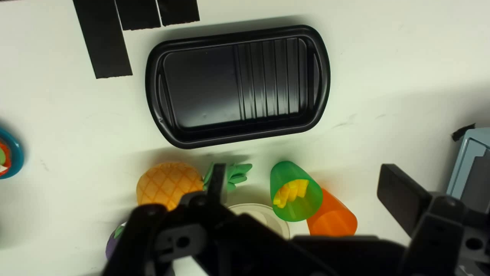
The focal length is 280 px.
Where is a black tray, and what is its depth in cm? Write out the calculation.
Pixel: (239, 83)
Edges: (147, 98), (329, 76)
Size in the image = sqrt((329 - 147)^2 + (98 - 76)^2) = 183 px
Physical size ≈ 26.0 cm
Depth = focal length * physical size / size in the image = 280 * 26.0 / 183 = 39.8 cm
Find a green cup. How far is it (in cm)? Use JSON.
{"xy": [301, 208], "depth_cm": 44.4}
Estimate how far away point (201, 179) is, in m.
0.429
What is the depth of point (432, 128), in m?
0.489
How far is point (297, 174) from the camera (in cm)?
42.8
